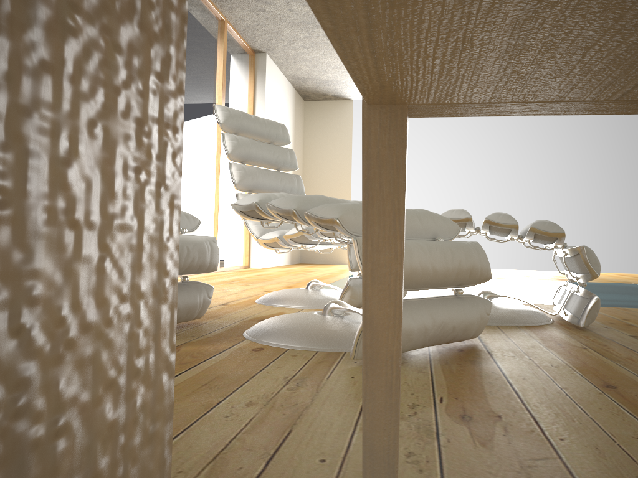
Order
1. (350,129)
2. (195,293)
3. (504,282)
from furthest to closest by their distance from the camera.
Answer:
(350,129) → (504,282) → (195,293)

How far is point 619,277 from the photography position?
6094mm

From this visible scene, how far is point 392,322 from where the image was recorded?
433 mm

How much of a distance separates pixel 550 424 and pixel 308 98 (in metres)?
7.65

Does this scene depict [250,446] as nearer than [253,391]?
Yes

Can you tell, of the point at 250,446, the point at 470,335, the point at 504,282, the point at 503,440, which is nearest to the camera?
the point at 250,446

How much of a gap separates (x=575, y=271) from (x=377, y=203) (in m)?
1.90

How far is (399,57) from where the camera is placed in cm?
32

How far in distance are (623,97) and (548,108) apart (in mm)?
51

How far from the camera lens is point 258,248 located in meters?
6.19

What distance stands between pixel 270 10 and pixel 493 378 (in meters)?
4.65

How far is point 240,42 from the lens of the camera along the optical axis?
5824mm

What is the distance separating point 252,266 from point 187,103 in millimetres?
2237

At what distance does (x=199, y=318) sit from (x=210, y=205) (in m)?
3.26

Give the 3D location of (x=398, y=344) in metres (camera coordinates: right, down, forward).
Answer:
(0.06, 0.10, 0.43)

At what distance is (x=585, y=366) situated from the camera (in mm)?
1345

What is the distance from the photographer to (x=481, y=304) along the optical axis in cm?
160

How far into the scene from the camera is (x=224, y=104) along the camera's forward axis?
5.34m

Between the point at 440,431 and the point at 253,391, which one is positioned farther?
the point at 253,391

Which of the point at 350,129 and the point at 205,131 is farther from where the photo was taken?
the point at 350,129

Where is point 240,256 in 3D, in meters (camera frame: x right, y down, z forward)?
(-0.85, 0.37, 5.95)

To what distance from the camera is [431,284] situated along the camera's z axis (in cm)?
145

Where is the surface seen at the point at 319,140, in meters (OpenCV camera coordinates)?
(0.01, -1.22, 8.28)
